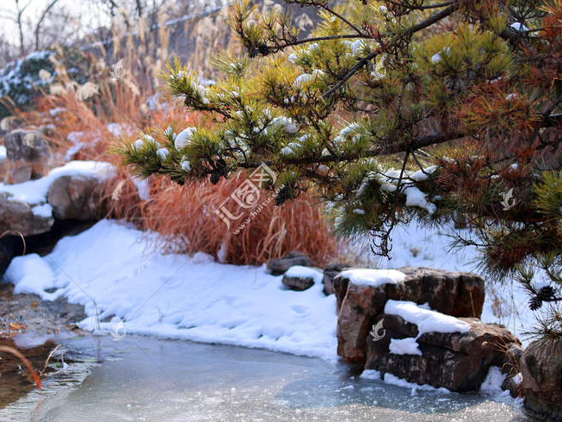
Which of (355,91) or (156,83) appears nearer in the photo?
(355,91)

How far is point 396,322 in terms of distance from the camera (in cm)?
316

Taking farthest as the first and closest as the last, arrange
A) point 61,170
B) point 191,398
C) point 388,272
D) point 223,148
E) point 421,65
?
point 61,170, point 388,272, point 191,398, point 223,148, point 421,65

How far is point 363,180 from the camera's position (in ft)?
6.90

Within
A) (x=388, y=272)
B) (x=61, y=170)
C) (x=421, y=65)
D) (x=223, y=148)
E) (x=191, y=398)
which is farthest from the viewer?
(x=61, y=170)

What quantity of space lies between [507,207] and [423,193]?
337 mm

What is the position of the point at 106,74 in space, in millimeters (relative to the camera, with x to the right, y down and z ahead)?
(-2105, -1655, 6784)

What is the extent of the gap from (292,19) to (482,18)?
0.86 metres

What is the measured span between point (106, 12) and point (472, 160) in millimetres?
9861

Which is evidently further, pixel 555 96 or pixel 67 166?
pixel 67 166

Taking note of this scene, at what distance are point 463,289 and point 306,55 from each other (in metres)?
1.98

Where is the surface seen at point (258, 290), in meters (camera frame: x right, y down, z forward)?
(-0.17, 0.61, 4.39)

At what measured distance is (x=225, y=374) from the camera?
3161mm

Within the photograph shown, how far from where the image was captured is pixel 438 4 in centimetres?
189

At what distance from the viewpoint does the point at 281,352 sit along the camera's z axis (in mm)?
3661

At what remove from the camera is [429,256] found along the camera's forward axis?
5.78 meters

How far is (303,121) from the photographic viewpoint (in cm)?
203

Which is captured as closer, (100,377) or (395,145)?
(395,145)

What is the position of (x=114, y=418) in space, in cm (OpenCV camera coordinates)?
(-73, 91, 249)

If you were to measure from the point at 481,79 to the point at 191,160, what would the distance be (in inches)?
35.6

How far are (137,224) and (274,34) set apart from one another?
3.86m

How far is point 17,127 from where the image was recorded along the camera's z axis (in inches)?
324

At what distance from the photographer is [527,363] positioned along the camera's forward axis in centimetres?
256
